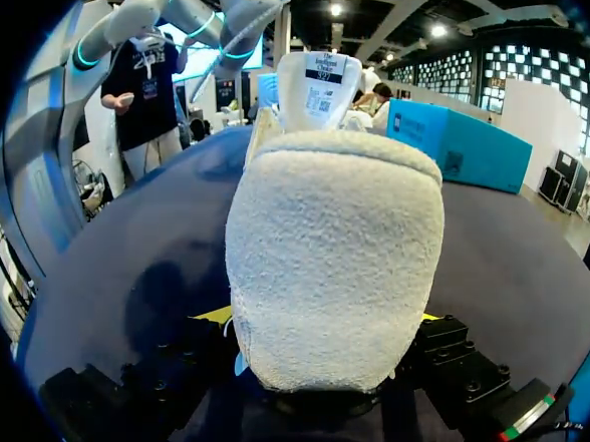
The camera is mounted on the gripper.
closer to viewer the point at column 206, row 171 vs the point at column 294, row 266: point at column 294, row 266
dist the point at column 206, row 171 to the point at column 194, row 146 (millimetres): 296
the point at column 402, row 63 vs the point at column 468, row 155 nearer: point at column 468, row 155
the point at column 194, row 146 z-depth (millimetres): 594
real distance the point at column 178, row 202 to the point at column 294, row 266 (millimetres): 291
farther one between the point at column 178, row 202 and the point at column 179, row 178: point at column 179, row 178
